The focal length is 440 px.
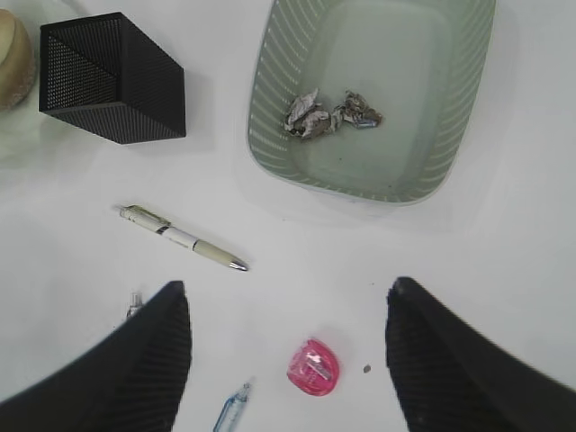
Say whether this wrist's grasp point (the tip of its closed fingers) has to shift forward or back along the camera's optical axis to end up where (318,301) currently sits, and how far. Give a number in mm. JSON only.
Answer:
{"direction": "forward", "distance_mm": 269}

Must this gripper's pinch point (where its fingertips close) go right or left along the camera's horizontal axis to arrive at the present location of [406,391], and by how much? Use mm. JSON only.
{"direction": "right", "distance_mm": 29}

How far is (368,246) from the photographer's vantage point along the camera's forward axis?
38.6 centimetres

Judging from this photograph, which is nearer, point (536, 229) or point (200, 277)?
point (536, 229)

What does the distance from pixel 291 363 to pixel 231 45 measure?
30.3 centimetres

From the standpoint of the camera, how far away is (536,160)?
36.7cm

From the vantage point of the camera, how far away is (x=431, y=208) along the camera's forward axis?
1.244 feet

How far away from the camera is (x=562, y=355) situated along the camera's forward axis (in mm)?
347

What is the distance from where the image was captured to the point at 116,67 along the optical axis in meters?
0.422

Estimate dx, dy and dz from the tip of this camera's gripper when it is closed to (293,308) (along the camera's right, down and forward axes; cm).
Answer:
(0.5, 7.2, 27.2)

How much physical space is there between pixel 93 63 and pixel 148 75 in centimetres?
7.8

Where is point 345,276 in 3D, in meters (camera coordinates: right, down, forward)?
(0.049, 0.069, 0.388)

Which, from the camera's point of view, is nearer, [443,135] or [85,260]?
[443,135]

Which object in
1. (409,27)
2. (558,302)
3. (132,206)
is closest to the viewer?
(558,302)

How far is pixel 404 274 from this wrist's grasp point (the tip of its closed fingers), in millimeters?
278

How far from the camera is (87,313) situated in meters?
0.435

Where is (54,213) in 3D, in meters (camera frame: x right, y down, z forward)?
(-0.241, 0.016, 0.456)

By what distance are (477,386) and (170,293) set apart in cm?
6.8

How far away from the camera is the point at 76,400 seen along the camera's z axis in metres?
0.067

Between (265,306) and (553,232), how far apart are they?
247 millimetres

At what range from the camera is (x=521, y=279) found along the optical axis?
1.177 ft

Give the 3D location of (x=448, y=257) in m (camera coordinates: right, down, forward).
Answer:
(0.133, 0.050, 0.372)

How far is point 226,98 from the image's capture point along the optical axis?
0.431m

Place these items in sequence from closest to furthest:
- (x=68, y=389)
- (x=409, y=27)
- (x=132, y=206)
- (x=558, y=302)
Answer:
(x=68, y=389) → (x=558, y=302) → (x=409, y=27) → (x=132, y=206)

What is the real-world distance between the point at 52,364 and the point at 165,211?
187 mm

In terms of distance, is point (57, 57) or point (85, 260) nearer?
point (57, 57)

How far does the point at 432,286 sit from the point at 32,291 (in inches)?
15.30
